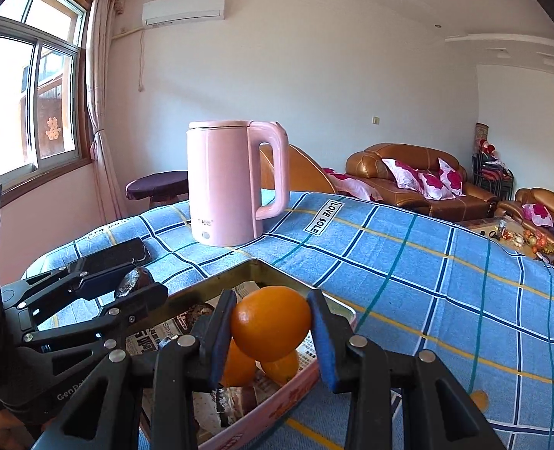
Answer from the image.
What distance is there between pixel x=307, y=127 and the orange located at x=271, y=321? about 244.0 centimeters
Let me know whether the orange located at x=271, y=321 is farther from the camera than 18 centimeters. no
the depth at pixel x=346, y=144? about 243.5 centimeters
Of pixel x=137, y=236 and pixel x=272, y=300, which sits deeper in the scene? pixel x=137, y=236
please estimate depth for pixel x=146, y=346 about 19.2 centimeters
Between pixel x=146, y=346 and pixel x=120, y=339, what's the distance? about 12.3 centimeters
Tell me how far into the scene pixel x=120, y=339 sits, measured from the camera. about 9.8 centimeters
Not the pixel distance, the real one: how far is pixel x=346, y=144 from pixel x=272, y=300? about 263.1 centimeters
